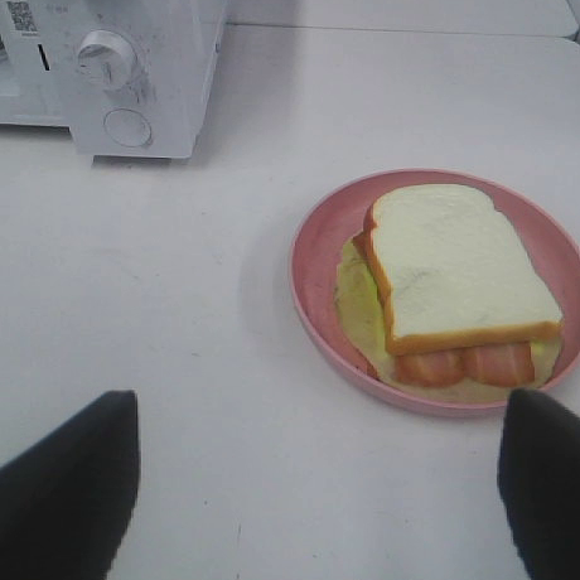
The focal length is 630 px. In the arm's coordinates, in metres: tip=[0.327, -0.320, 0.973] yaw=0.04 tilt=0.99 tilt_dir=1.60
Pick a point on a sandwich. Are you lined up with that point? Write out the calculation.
Sandwich: at (449, 270)
Going straight down, the gripper lands: below the picture
Gap right in the picture: about 0.093 m
Gap up in the picture: about 0.188 m
Picture right, in the arm's axes = (cos(yaw), sin(yaw)) = (cos(0.04), sin(0.04)) = (0.999, 0.040)
Picture up, in the arm's axes = (-sin(yaw), cos(yaw)) = (-0.040, 0.999)
Move = gap right * picture right + gap up * picture up = 0.093 * (0.999, 0.040) + 0.188 * (-0.040, 0.999) = (0.085, 0.192) m
Goal = tip + move = (0.327, -0.320) + (0.085, 0.192) = (0.412, -0.128) m
Distance to move = sqrt(0.085^2 + 0.192^2) = 0.210 m
Lined up (within 0.02 m)? 0.210 >= 0.02, so no
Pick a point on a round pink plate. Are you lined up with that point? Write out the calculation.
Round pink plate: at (322, 309)
Going straight down, the gripper lands: below the picture
Gap right in the picture: about 0.013 m
Gap up in the picture: about 0.184 m
Picture right, in the arm's axes = (cos(yaw), sin(yaw)) = (cos(0.04), sin(0.04)) = (0.999, 0.040)
Picture up, in the arm's axes = (-sin(yaw), cos(yaw)) = (-0.040, 0.999)
Move = gap right * picture right + gap up * picture up = 0.013 * (0.999, 0.040) + 0.184 * (-0.040, 0.999) = (0.006, 0.184) m
Goal = tip + move = (0.327, -0.320) + (0.006, 0.184) = (0.333, -0.136) m
Distance to move = sqrt(0.006^2 + 0.184^2) = 0.184 m
Lined up (within 0.02 m)? 0.184 >= 0.02, so no
